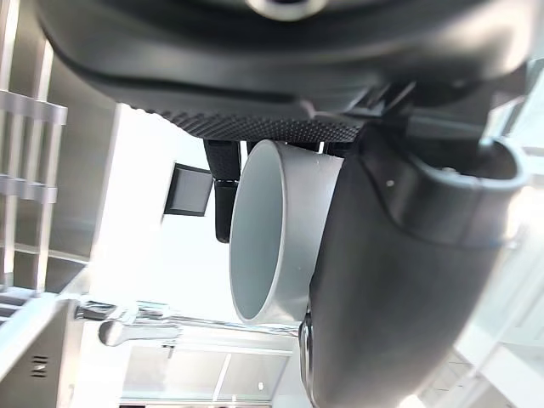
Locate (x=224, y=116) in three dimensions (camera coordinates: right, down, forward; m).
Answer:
(-0.017, -0.028, 0.071)

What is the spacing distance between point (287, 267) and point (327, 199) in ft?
0.08

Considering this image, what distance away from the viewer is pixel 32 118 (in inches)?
8.97

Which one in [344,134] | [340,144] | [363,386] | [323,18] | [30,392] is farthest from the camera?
[30,392]

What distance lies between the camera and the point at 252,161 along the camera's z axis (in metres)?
0.12

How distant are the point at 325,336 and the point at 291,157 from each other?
2.21 inches

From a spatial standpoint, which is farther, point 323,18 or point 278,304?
point 278,304

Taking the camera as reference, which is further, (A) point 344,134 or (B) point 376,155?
(A) point 344,134

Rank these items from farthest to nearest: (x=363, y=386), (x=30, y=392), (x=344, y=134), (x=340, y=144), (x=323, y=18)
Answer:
(x=30, y=392), (x=340, y=144), (x=344, y=134), (x=363, y=386), (x=323, y=18)

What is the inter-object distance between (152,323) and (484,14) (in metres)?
0.49

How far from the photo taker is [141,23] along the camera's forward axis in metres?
0.04

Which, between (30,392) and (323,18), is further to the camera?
(30,392)

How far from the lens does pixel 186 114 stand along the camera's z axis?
0.07 meters

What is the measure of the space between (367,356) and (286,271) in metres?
0.03

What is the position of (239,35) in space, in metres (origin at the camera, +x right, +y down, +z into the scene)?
(-0.007, -0.028, 0.039)

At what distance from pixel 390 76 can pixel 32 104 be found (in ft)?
1.04

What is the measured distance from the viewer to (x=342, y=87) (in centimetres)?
4.6

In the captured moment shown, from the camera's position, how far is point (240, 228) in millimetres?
141

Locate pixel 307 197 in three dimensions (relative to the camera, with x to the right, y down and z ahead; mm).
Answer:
(7, -6, 79)

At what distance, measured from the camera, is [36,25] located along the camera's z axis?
0.21m

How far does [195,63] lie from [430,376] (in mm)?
87

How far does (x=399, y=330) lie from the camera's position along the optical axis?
0.06 m

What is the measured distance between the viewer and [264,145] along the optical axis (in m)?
0.10
